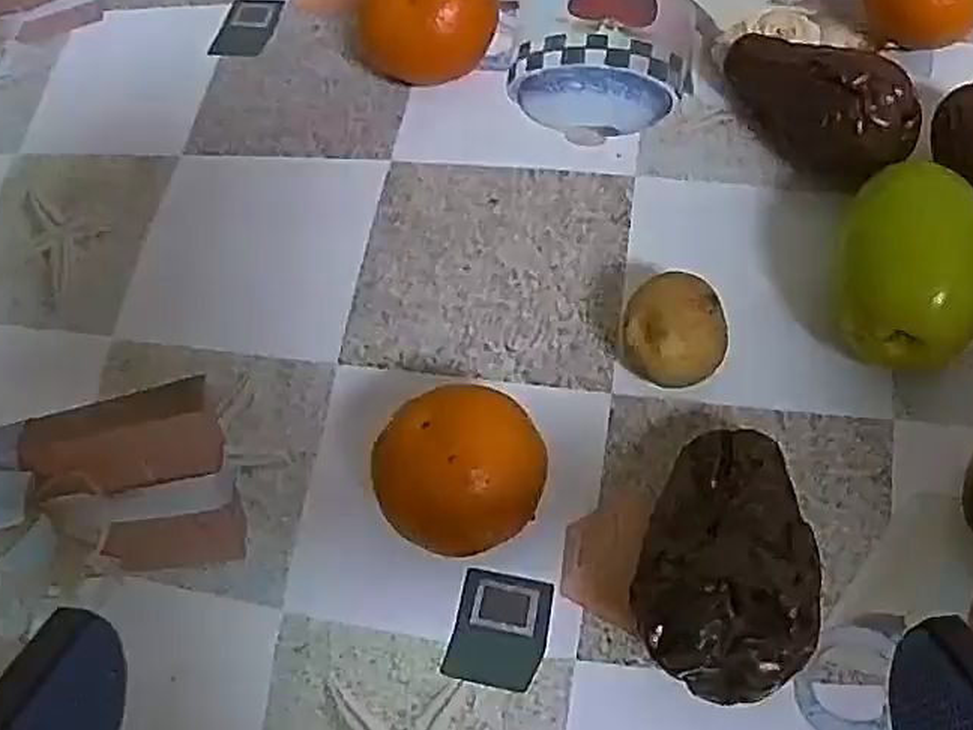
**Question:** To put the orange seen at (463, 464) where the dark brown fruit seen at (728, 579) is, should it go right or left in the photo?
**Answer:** right

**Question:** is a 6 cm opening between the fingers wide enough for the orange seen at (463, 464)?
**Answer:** yes

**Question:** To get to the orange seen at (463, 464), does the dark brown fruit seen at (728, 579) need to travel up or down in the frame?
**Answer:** up

